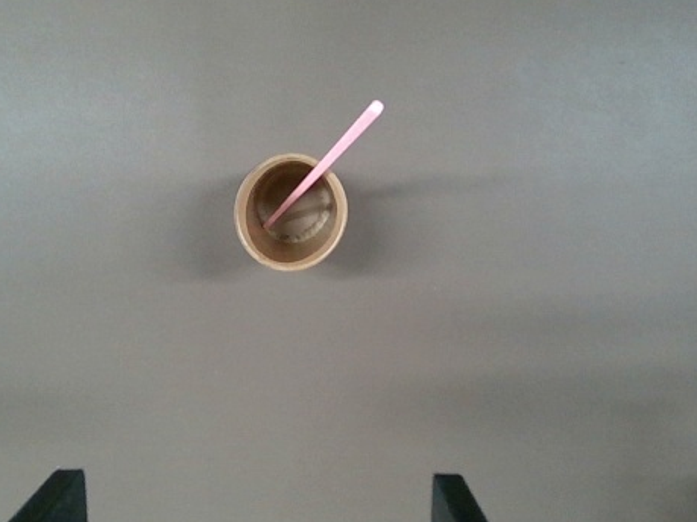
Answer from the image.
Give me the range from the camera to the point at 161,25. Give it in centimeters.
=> 50.7
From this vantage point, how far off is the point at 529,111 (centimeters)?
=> 54.2
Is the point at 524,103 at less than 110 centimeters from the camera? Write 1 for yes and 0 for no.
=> 1
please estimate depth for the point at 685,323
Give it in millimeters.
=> 580
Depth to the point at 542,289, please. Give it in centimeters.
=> 56.5
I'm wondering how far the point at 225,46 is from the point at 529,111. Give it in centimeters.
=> 27.7
